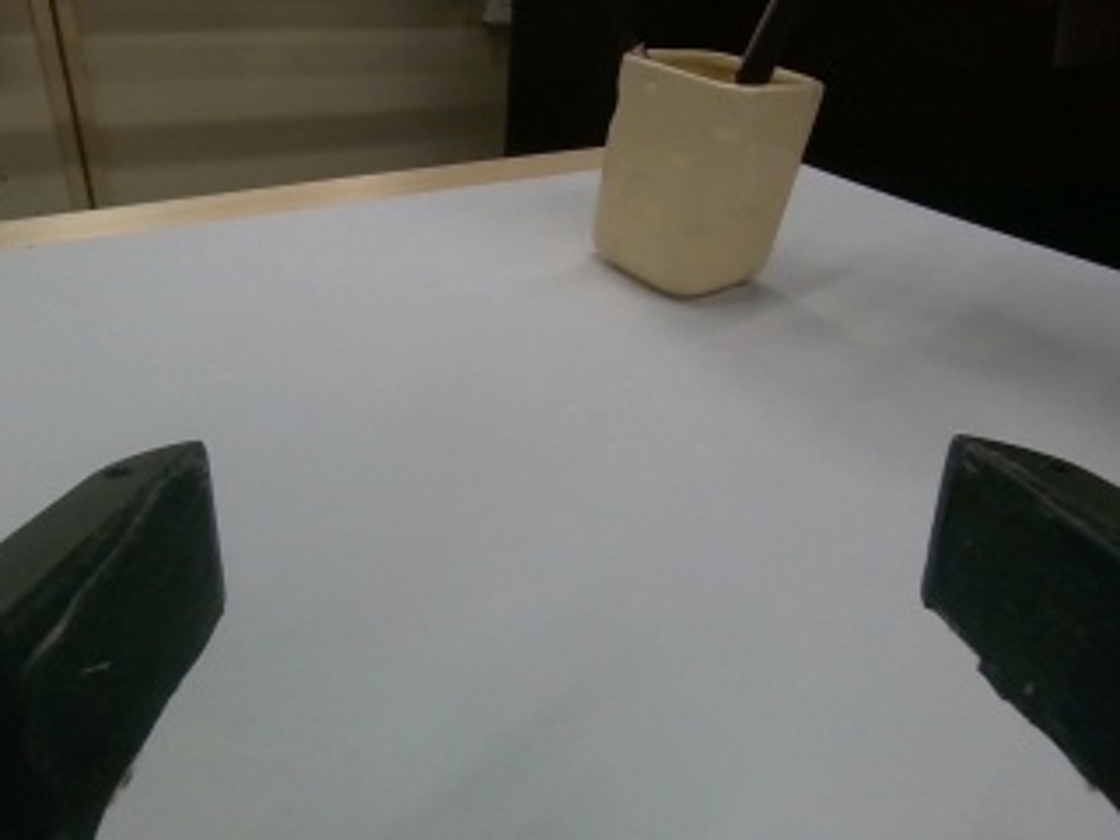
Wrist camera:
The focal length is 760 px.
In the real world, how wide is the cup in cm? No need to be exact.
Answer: Approximately 10 cm
